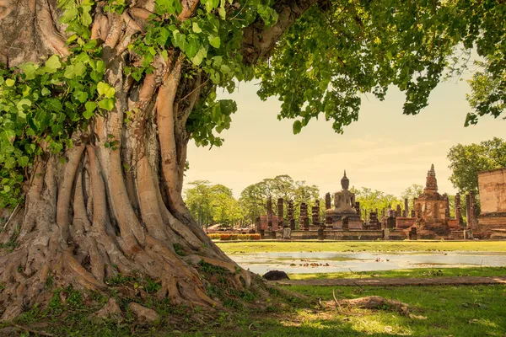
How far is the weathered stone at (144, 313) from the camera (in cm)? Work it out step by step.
Edge pixels: (128, 306), (159, 319)
True span ≈ 29.5 cm
Span in pixels = √((159 − 128)² + (319 − 306)²) = 34 px
Focal length ≈ 480 px
Distance = focal length × true span / span in pixels = 480 × 29.5 / 34 = 416.5 cm
